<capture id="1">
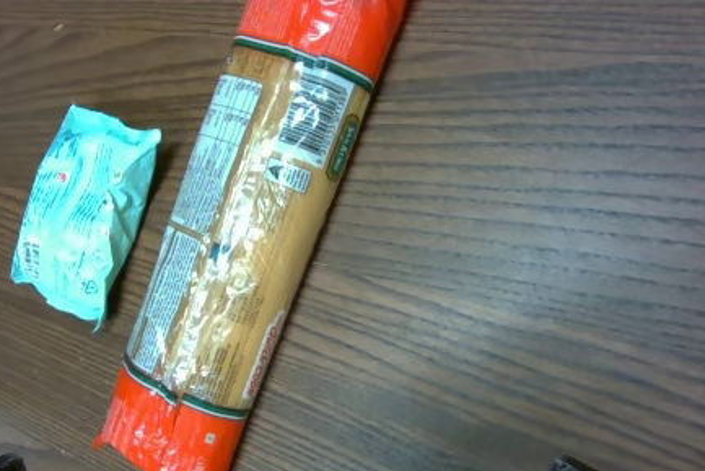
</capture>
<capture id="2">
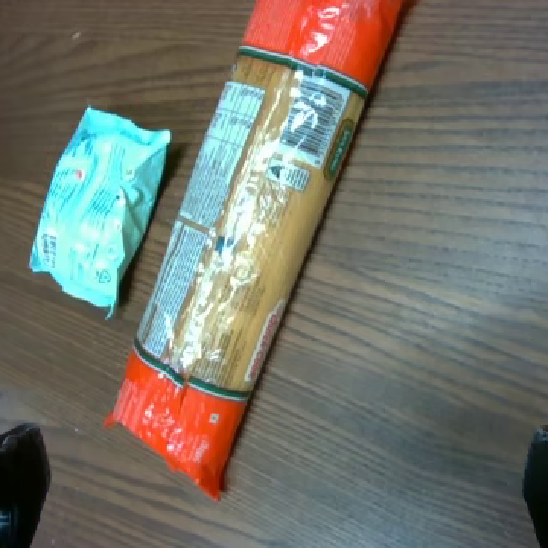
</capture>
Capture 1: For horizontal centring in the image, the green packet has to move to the right.
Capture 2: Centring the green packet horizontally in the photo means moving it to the right.
